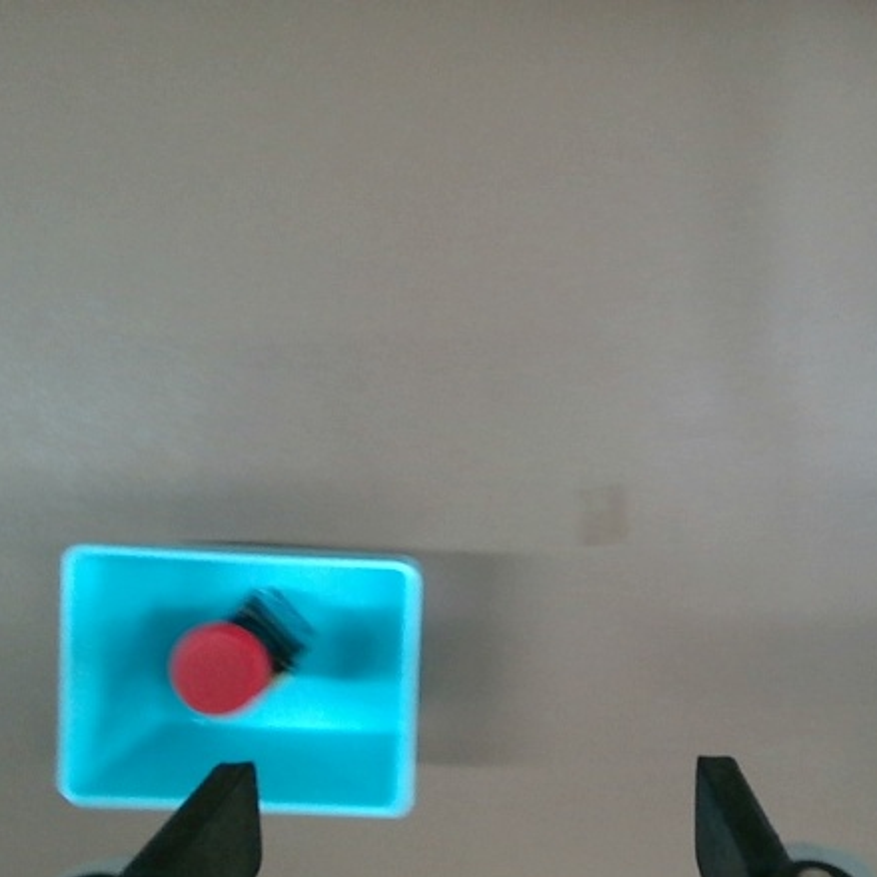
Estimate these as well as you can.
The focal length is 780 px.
1. In the approach direction, what's the distance between the fingertips and the red button at x=218, y=668?
A. 14 centimetres
B. 8 centimetres
A
2. With respect to the gripper, is the red button at x=218, y=668 located on the left or on the right?
A. right
B. left
B
